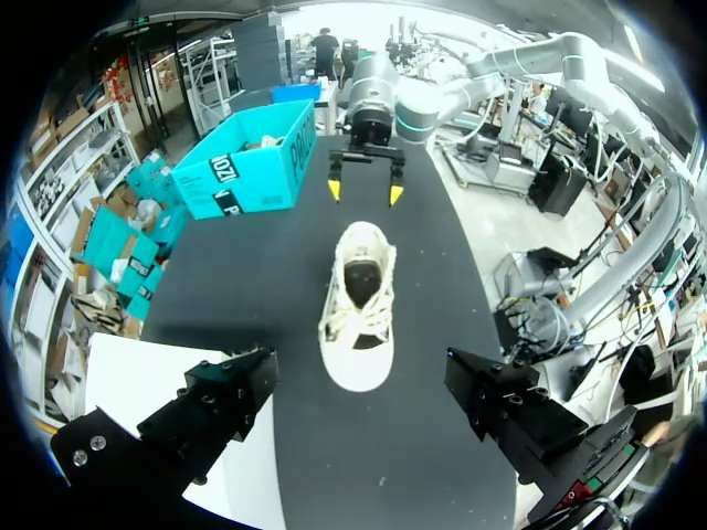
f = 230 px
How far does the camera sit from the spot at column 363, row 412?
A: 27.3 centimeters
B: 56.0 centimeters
A
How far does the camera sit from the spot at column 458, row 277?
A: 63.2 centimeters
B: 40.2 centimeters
B
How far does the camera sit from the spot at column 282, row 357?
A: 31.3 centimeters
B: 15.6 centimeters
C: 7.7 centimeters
A
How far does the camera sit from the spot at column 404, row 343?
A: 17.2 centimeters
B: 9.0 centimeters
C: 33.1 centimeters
C
